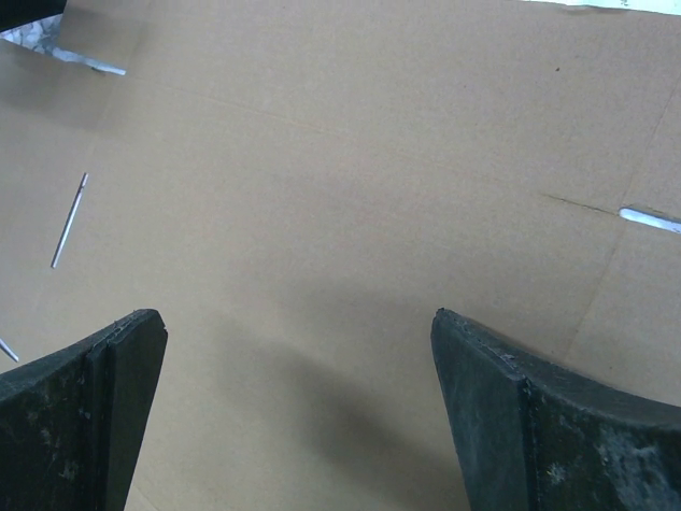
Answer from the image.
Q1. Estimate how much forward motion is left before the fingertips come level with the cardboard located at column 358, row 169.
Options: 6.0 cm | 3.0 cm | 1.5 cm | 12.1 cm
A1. 6.0 cm

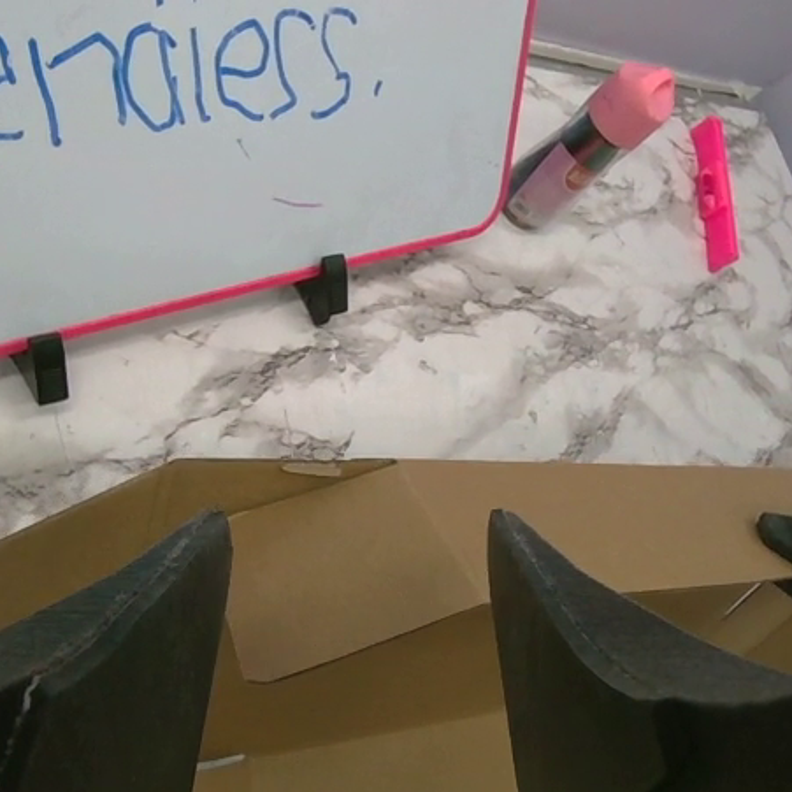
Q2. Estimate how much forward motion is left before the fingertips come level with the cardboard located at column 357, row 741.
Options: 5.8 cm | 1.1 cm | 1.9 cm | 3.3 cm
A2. 3.3 cm

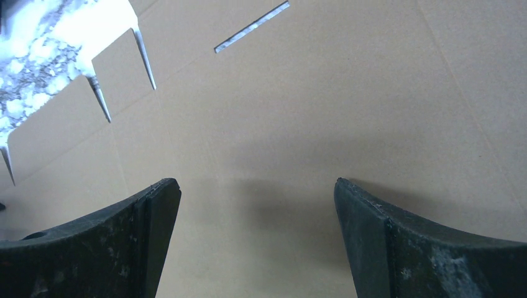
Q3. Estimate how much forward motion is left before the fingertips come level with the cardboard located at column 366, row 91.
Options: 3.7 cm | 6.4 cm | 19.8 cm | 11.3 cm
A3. 3.7 cm

